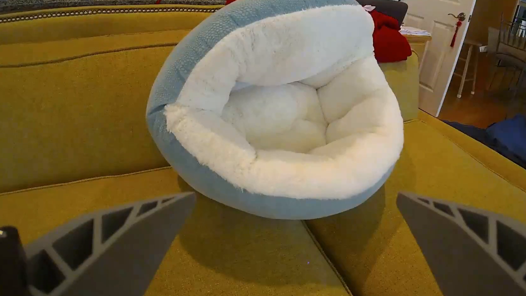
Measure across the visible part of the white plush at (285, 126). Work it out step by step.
Physical span: about 24.5 cm
Edge pixels: (253, 22), (308, 198)
Apparent span = sqrt((308 - 253)^2 + (198 - 22)^2) = 184 px
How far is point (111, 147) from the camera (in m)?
0.57
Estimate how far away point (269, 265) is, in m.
0.43
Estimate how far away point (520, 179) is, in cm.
81.3
